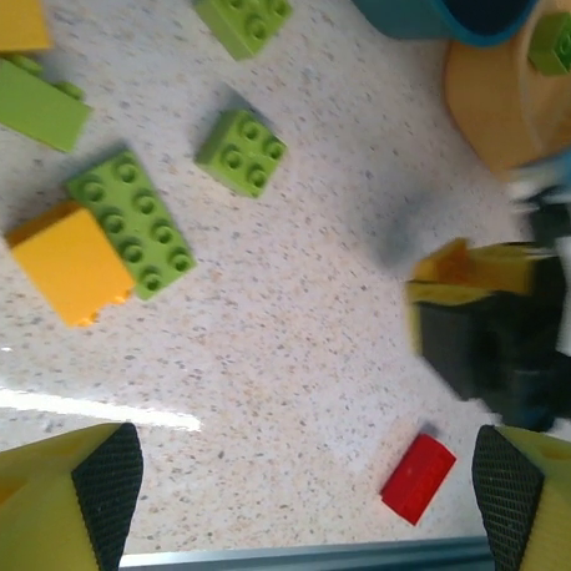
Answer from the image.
[request] If things can only be pushed leftward in the camera's view, which of the red lego at [427, 464] or the small light green brick at [246, 9] should be pushed to widen the gap between them?
[reply] the small light green brick
[request] Suppose this photo were printed on window glass so it reads correctly from indoors. Seen from outdoors, is the small light green brick at [246, 9] to the left or right of the red lego at [427, 464]?
[reply] right
[request] Trimming the image upward from its lower edge, which of the yellow brick at [66, 253] or the small light green brick at [246, 9] is the first to be trimmed off?
[reply] the yellow brick
[request] Under the rule 'ignore the small light green brick at [246, 9] unless it is the nearer of it and the red lego at [427, 464] to the lens', is the small light green brick at [246, 9] ignored?
[reply] no
